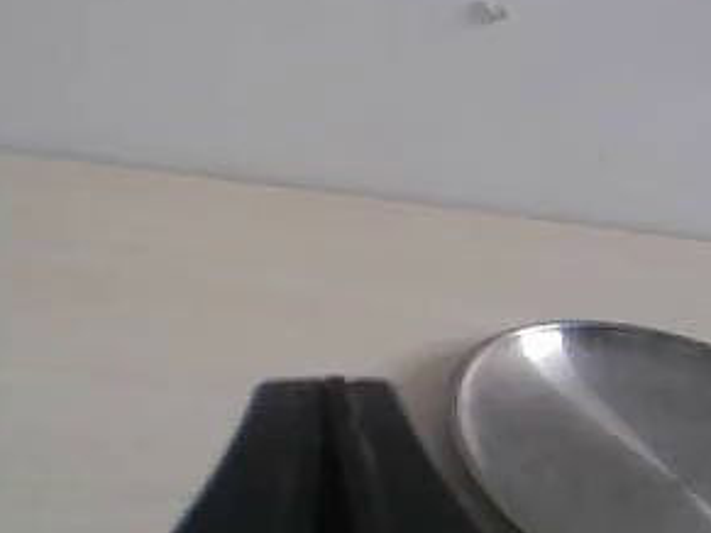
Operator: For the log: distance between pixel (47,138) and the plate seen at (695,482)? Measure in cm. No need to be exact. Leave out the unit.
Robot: 40
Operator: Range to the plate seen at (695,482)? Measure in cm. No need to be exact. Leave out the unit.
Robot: 52
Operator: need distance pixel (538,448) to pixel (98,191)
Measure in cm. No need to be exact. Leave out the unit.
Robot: 29
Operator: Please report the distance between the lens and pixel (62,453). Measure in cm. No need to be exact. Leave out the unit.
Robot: 47
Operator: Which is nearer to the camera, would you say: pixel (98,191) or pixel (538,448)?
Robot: pixel (538,448)
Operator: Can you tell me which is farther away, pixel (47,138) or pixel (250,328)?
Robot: pixel (47,138)
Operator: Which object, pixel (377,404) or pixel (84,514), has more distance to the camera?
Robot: pixel (84,514)
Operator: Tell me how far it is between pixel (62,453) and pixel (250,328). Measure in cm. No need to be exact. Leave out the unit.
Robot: 13
